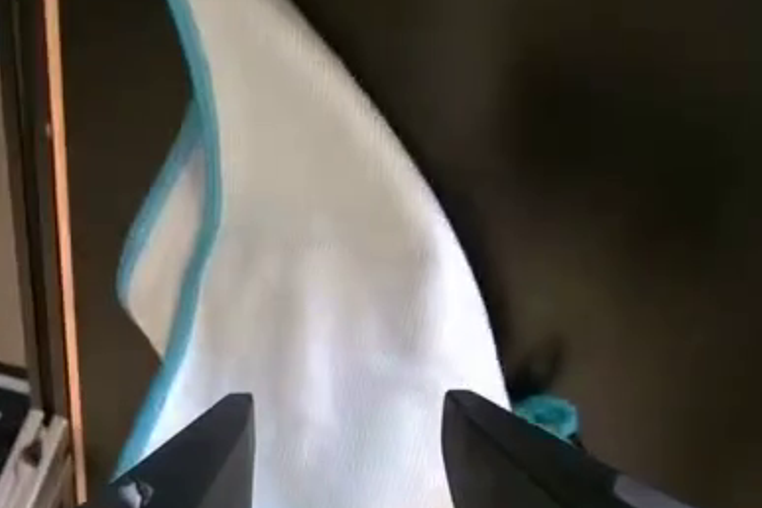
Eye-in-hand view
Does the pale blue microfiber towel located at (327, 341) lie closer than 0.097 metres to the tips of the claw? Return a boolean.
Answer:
True
